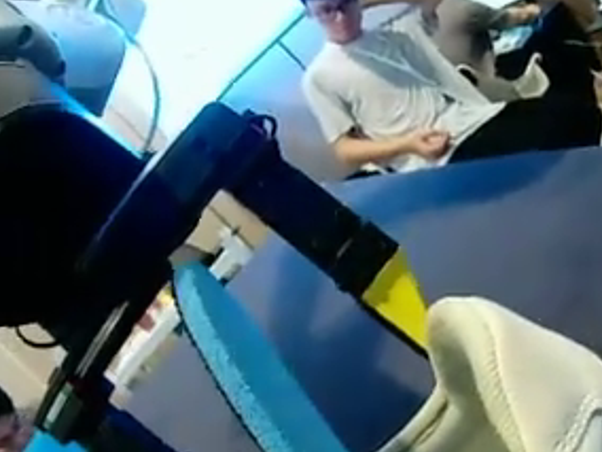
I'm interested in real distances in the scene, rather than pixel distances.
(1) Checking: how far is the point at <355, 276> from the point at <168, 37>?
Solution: 1967 millimetres.
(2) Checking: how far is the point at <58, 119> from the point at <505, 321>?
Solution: 114 millimetres.
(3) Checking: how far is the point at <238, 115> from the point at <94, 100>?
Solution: 189 millimetres.
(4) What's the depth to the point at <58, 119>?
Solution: 94 millimetres.
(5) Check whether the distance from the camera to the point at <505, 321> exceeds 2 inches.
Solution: Yes.
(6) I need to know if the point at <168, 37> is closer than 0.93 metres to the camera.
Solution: No.
